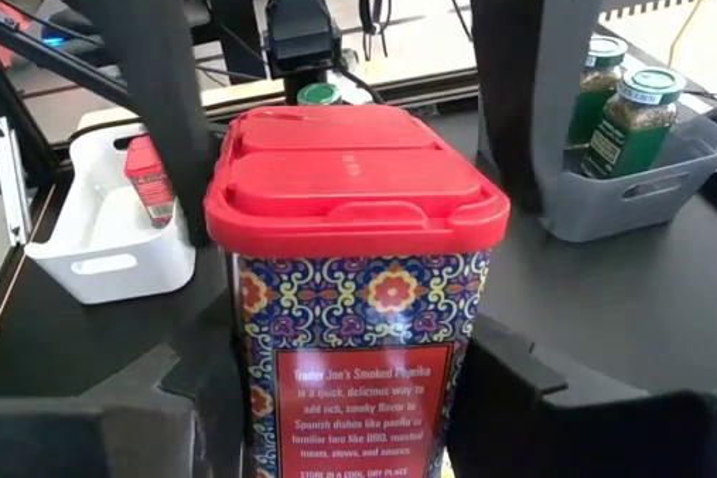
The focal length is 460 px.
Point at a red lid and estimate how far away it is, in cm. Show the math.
Position in the image: (344, 183)
Opposite edges: (212, 181), (488, 181)
Span in pixels = 488 - 212 = 276 px
Real span: about 4.5 cm
Distance from the camera = focal length * real span / span in pixels = 460 * 4.5 / 276 = 7.5 cm
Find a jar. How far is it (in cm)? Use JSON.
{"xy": [639, 111], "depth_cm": 38.9}
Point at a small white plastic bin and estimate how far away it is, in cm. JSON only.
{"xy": [118, 259], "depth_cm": 40.1}
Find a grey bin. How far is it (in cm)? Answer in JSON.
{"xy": [594, 208], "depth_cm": 39.2}
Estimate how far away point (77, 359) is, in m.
0.410
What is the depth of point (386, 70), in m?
0.666
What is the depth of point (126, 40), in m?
0.090
